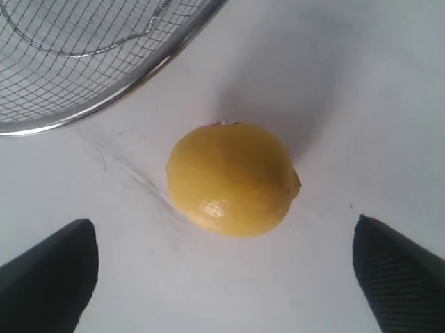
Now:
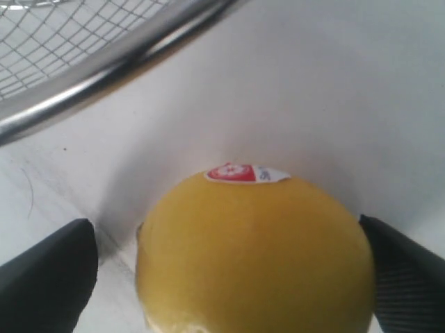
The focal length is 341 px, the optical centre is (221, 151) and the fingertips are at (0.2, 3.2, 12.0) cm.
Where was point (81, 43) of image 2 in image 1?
[124, 69]
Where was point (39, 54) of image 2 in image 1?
[102, 79]
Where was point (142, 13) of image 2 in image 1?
[154, 48]
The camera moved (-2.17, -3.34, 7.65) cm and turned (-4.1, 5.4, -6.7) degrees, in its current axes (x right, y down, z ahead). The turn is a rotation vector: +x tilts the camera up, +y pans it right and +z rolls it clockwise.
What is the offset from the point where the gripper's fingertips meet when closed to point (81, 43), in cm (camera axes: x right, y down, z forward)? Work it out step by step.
Same point in image 1: (124, 69)
Lens distortion: small, but there's too little parallax to triangulate reliably
Depth ≈ 12.8 cm
Right of the camera = (x − centre x) × depth / focal length = (81 − 221) × 12.8 / 341 = -5.3 cm
Down from the camera = (y − centre y) × depth / focal length = (43 − 151) × 12.8 / 341 = -4.1 cm
From the fingertips = (right, down, depth) − fingertips = (-5.3, -4.1, 12.8) − (0.2, 3.2, 12.0) = (-5.5, -7.3, 0.8) cm
Would closing now pinch that exact spot? no
